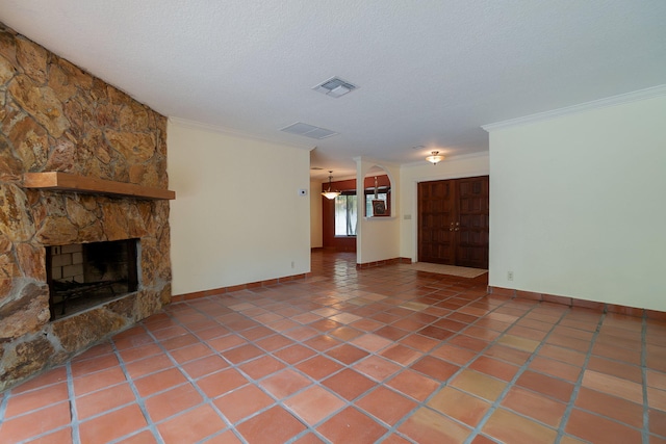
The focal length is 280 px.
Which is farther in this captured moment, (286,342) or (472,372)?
(286,342)

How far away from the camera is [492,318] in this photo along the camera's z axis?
320cm

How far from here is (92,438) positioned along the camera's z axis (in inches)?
58.4

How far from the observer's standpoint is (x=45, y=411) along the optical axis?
1.71 meters

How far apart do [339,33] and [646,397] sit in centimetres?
318

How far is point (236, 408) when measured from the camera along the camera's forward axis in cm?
172

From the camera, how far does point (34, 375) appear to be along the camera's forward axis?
6.81 ft

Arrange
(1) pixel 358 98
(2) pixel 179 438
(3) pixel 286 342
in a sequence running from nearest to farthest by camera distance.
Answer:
(2) pixel 179 438
(3) pixel 286 342
(1) pixel 358 98

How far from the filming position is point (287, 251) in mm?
5160

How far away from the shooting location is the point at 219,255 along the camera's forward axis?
4.27 m

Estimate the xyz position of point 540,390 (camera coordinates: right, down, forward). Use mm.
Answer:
(1389, 1128, 1881)

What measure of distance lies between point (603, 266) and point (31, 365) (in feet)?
18.7

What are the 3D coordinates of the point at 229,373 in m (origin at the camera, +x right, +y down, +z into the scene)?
(-0.78, 1.14, 2.11)

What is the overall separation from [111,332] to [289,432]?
233 centimetres

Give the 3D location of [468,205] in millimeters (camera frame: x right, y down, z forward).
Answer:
(3066, -376, 6348)

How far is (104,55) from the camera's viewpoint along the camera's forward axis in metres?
2.31

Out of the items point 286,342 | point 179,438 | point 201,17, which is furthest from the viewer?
point 286,342

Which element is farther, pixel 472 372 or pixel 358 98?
pixel 358 98

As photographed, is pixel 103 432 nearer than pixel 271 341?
Yes

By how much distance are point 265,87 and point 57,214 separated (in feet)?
7.01

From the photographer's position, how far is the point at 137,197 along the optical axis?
3047mm

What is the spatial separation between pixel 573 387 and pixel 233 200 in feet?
14.2

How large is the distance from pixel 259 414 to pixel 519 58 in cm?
331
